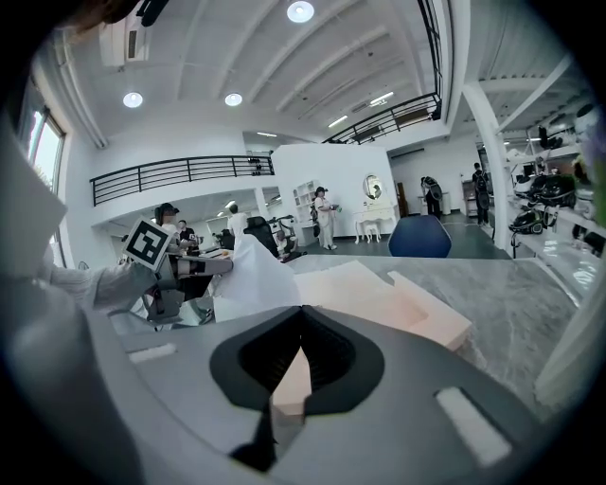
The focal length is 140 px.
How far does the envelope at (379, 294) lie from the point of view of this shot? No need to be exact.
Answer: 37 centimeters.
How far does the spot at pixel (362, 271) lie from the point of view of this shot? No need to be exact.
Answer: 54 centimeters.
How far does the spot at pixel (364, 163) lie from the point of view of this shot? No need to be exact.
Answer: 305 centimeters.
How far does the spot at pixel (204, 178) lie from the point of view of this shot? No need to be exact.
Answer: 388 centimeters.
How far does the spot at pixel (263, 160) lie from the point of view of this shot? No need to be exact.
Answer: 554 centimeters.
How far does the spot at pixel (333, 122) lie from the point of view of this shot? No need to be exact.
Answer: 655 centimeters.
